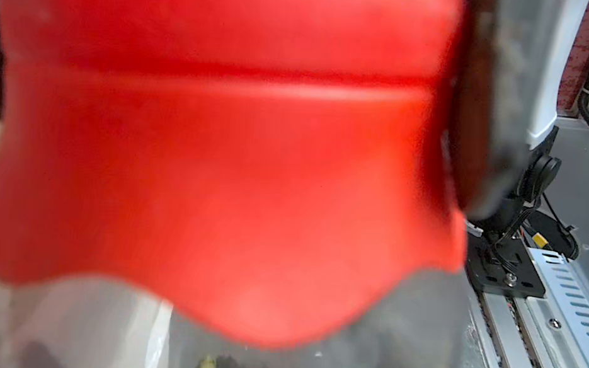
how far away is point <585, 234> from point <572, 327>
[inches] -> roughly 6.0 in
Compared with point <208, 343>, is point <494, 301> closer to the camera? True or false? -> false
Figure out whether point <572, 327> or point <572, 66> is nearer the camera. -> point <572, 327>
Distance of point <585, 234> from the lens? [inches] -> roughly 24.4 in
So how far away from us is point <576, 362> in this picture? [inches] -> roughly 19.1 in
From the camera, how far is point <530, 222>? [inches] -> roughly 24.2 in
